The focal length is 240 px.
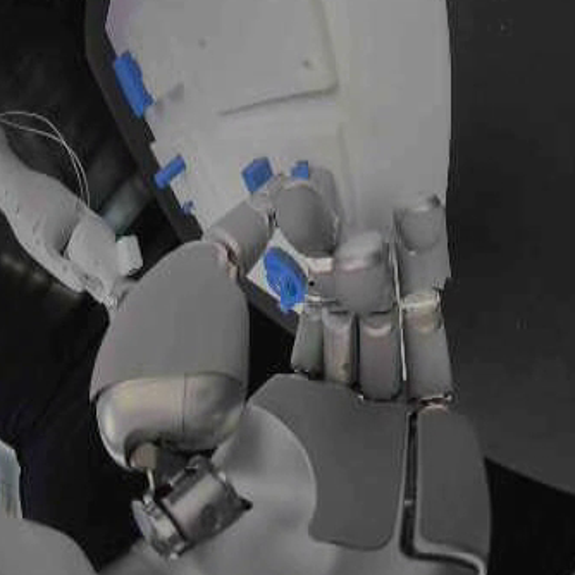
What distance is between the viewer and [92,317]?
1046 millimetres

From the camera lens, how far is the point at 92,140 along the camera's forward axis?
2.004ft

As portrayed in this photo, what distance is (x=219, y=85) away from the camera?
0.405 ft

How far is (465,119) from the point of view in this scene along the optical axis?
6.3cm

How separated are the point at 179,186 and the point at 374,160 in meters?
0.283

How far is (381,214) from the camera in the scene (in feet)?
0.397

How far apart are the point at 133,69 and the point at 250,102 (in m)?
0.175

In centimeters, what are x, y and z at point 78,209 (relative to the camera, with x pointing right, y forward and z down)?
(-34.5, 27.7, -8.9)

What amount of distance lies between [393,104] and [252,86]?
78 millimetres

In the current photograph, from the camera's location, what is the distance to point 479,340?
129mm

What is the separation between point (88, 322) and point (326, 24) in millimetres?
1516

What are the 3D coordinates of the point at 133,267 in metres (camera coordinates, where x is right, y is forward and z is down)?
(-0.257, 0.336, -0.019)

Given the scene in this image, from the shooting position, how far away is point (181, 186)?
289mm

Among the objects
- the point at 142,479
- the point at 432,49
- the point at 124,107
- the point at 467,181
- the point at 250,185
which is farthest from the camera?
the point at 142,479

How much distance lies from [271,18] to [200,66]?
7.9 centimetres

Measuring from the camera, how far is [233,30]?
0.291 ft

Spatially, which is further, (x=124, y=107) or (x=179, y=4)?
(x=124, y=107)

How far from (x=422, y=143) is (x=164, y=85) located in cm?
20.6

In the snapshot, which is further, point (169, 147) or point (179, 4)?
point (169, 147)

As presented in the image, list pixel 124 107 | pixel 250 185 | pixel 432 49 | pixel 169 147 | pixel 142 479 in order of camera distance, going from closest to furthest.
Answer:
pixel 432 49, pixel 250 185, pixel 169 147, pixel 124 107, pixel 142 479

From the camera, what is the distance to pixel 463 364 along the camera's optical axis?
155 millimetres

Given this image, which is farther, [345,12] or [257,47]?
[257,47]

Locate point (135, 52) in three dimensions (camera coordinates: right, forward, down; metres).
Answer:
(-0.155, 0.150, -0.182)
